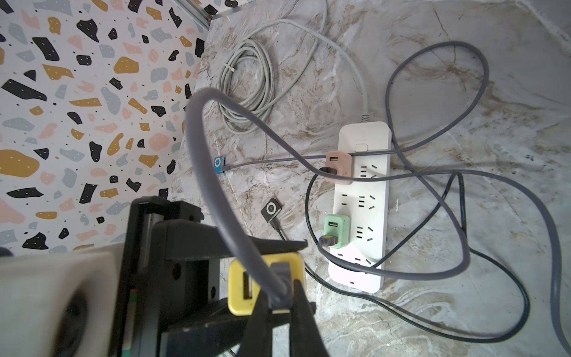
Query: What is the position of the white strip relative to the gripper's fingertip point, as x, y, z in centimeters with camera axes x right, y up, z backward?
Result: (13.4, 2.3, -19.0)
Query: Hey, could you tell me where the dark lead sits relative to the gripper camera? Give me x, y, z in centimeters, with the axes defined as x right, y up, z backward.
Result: (-1.2, -8.6, -39.7)
